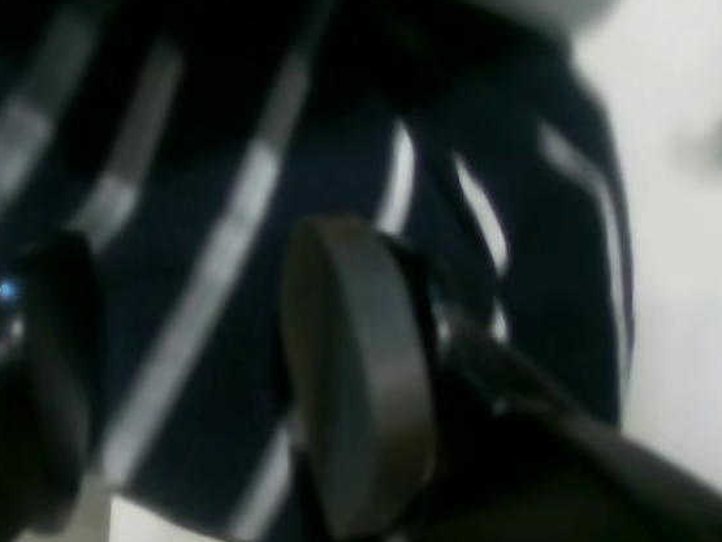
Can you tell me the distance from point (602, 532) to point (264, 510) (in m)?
0.08

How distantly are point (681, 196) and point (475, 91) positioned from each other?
5.2 centimetres

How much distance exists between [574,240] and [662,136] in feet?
0.12

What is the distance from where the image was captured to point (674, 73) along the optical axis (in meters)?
0.18

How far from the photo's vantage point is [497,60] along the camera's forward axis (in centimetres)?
16.0

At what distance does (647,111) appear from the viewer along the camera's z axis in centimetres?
17.5

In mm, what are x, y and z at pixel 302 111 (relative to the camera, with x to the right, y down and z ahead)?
(-13, -33, 149)

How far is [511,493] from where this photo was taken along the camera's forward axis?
0.08m

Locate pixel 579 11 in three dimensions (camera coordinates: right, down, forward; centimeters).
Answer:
(4.7, -5.8, 17.7)

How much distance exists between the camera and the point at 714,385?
0.545 ft

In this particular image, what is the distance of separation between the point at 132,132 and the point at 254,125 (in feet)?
0.08

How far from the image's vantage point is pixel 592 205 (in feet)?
0.52

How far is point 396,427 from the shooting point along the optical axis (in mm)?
82

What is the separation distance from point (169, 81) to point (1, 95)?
0.03 meters

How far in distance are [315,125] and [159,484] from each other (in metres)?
0.08

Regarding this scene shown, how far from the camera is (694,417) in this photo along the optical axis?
16.4 cm

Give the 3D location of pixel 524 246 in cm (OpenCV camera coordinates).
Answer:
(3.2, -0.5, 15.5)

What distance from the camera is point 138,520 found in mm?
132
